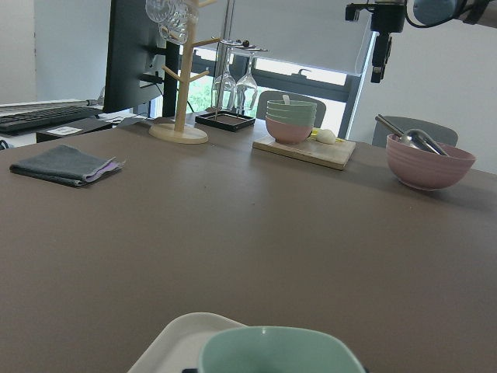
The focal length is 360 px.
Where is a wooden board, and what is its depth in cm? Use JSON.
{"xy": [330, 155], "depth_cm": 92.1}
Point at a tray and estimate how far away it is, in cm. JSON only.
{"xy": [173, 353], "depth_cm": 28.0}
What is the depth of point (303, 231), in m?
0.524
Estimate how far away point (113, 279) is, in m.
0.354
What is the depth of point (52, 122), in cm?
111.2
